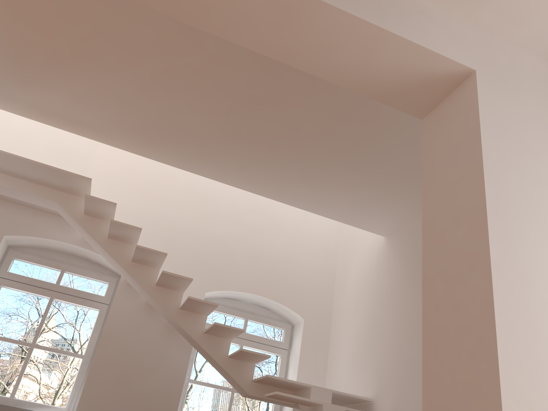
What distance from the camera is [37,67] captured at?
388cm

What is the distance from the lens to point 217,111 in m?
4.01

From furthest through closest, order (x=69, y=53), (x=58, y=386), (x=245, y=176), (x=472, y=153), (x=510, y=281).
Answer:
1. (x=58, y=386)
2. (x=245, y=176)
3. (x=69, y=53)
4. (x=472, y=153)
5. (x=510, y=281)

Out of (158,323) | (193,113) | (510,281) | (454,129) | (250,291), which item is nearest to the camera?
(510,281)

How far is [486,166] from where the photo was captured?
7.85 ft

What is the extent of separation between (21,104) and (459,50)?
3.74 meters

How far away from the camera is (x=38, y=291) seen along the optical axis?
5.35 meters

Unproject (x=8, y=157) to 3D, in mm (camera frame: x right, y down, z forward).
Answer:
(-2502, -451, 4469)

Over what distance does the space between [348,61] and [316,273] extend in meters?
3.96

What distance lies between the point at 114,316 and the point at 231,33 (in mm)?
3635

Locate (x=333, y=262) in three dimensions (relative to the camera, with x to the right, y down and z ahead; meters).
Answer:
(0.81, 0.78, 6.52)

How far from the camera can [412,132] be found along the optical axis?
3.85 meters

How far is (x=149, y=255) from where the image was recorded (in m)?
4.63

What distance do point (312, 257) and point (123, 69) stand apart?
3.65 meters

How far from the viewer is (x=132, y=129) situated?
174 inches

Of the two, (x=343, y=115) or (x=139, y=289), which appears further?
(x=139, y=289)

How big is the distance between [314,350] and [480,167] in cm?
404

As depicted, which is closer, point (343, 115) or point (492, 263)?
point (492, 263)

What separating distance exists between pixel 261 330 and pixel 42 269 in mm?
3563

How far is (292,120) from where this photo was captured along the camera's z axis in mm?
3954

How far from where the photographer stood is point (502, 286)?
82.2 inches

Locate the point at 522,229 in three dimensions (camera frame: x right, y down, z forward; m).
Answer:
(1.20, 0.12, 2.29)
